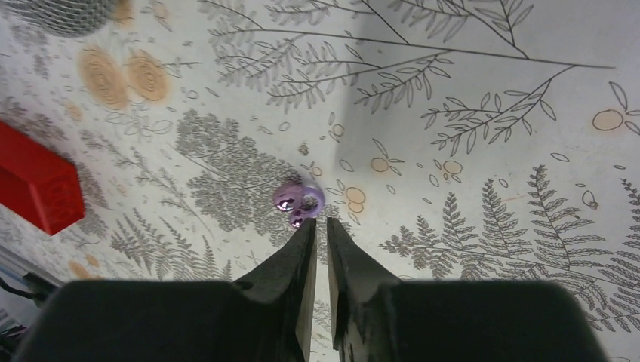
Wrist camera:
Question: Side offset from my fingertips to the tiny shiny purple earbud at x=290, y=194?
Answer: left: 0.018 metres

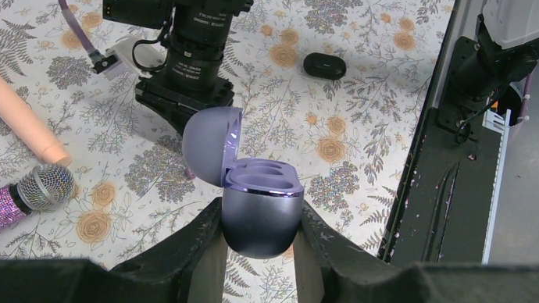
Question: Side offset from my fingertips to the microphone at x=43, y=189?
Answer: left: 0.242 metres

